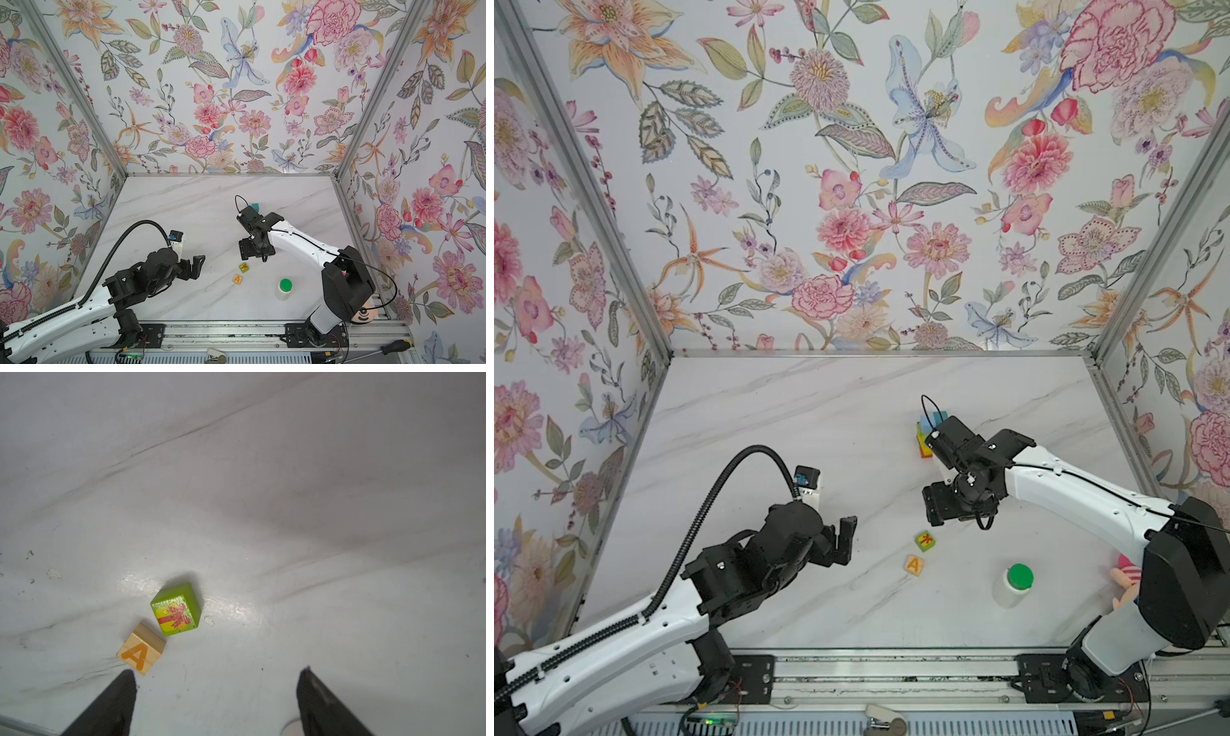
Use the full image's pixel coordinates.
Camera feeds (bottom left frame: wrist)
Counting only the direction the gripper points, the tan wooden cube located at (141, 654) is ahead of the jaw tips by 3 inches.
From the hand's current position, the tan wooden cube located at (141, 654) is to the left.
